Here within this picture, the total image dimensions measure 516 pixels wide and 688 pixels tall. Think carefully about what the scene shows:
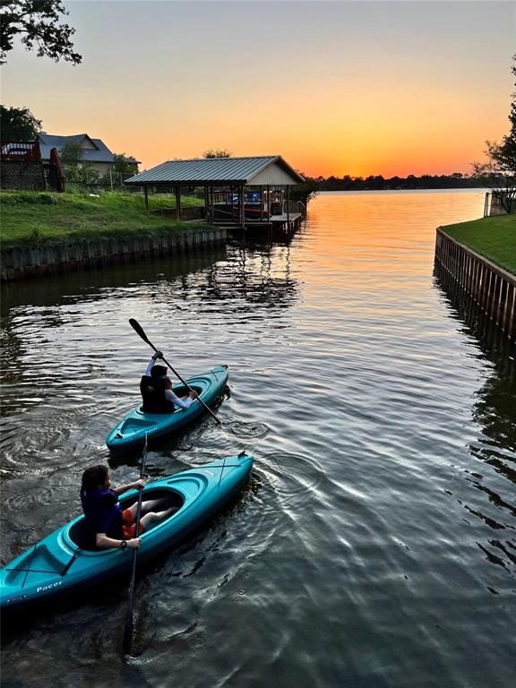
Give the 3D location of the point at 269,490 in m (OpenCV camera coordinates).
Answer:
(0.17, 2.23, 8.12)

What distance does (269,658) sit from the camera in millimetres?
5145

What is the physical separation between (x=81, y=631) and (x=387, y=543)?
12.4ft

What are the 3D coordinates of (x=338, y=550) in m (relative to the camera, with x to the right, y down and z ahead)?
(1.02, 2.62, 6.76)

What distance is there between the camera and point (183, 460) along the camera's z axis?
29.9 feet

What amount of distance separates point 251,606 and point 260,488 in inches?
95.8

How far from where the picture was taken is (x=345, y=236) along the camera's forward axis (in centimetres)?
4962

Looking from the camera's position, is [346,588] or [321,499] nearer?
[346,588]

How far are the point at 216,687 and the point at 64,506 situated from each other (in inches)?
150

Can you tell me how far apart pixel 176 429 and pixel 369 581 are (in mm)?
4843

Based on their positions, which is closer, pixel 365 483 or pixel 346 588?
pixel 346 588

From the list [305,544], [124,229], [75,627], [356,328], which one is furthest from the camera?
[124,229]

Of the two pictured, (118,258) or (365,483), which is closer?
(365,483)

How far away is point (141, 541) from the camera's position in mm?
6398

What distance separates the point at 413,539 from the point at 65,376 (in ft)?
30.3

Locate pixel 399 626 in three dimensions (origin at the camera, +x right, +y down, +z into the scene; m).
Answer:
(1.48, 2.94, 5.54)

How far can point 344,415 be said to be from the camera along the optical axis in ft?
35.1

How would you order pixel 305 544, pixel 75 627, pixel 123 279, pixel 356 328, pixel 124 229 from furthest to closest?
pixel 124 229
pixel 123 279
pixel 356 328
pixel 305 544
pixel 75 627

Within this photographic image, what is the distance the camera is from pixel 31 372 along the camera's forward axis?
13.4m

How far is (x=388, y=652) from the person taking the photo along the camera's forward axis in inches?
205

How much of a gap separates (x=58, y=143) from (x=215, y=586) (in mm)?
84682

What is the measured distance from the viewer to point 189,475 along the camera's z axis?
7.88 m

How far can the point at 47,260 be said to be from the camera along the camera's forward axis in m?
26.6
